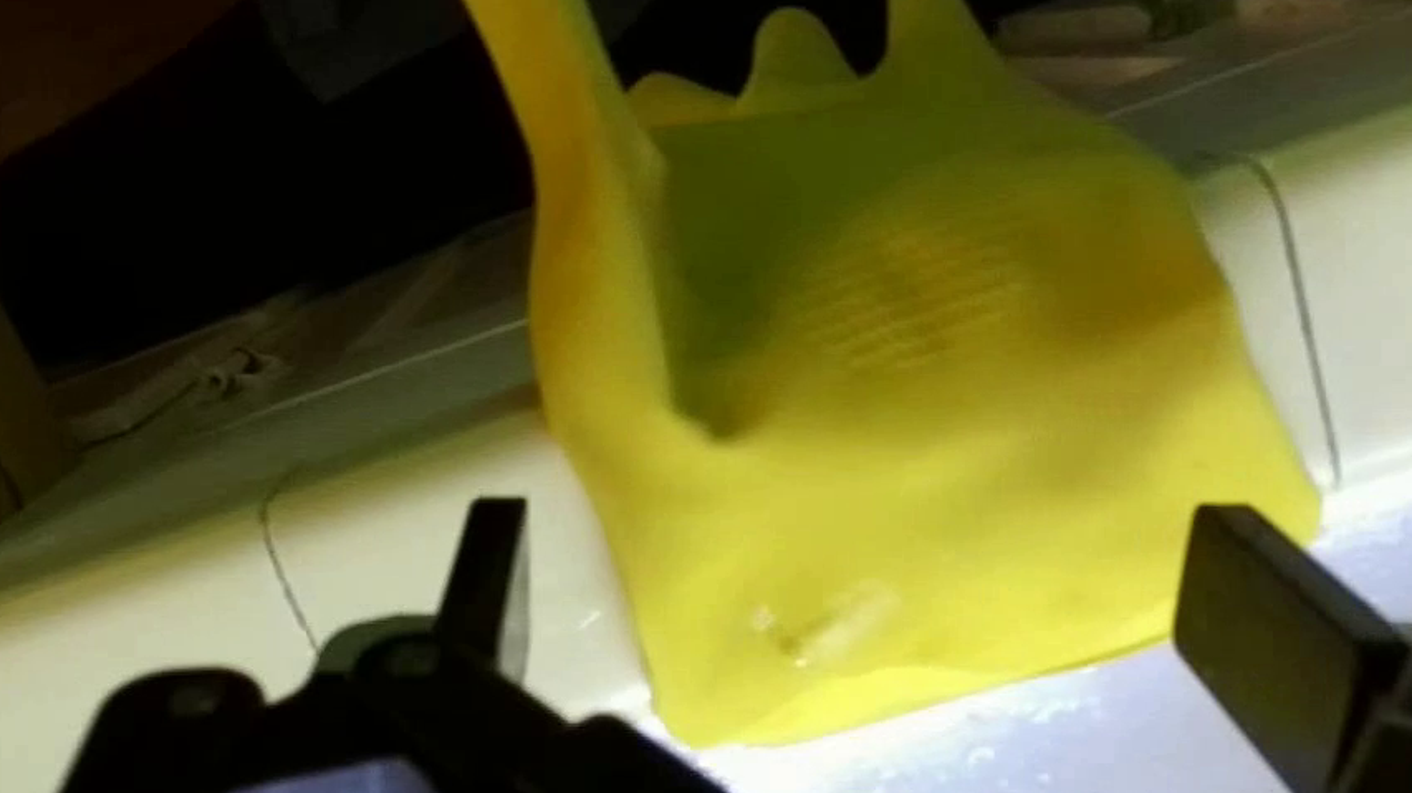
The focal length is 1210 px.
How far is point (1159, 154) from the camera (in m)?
0.180
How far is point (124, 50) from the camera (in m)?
0.995
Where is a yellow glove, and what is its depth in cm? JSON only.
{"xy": [959, 470], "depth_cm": 17.3}
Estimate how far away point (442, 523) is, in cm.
18.4
